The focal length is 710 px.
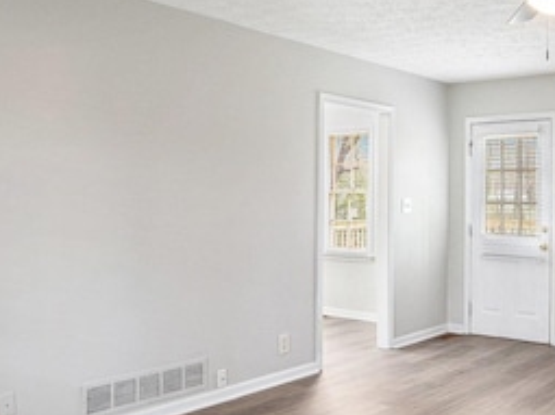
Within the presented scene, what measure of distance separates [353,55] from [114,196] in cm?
238

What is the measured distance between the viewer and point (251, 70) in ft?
16.8

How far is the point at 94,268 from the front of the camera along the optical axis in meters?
4.33

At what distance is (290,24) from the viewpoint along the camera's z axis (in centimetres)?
491

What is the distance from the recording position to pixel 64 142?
13.7 feet

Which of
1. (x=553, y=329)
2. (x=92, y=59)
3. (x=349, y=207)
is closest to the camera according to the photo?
(x=92, y=59)

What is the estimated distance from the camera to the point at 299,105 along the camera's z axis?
5.45m

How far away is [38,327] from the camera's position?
411 cm

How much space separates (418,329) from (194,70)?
3.35 m

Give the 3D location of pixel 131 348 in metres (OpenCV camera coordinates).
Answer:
(-0.83, 0.85, 4.52)

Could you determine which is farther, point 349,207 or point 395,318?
point 349,207

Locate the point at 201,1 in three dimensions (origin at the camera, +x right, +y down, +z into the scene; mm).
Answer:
(-430, -1255, 4479)

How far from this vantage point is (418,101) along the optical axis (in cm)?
660

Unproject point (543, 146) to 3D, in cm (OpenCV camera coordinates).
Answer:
(250, -58, 633)

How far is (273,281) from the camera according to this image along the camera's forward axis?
17.4ft

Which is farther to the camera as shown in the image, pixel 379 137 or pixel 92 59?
pixel 379 137

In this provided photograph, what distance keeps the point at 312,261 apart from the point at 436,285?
6.15 feet

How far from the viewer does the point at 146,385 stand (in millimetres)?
4576

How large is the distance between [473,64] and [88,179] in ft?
10.9

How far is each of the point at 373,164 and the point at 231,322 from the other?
2172mm

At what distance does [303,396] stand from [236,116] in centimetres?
200

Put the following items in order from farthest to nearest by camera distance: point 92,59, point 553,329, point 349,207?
1. point 349,207
2. point 553,329
3. point 92,59

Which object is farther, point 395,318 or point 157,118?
point 395,318
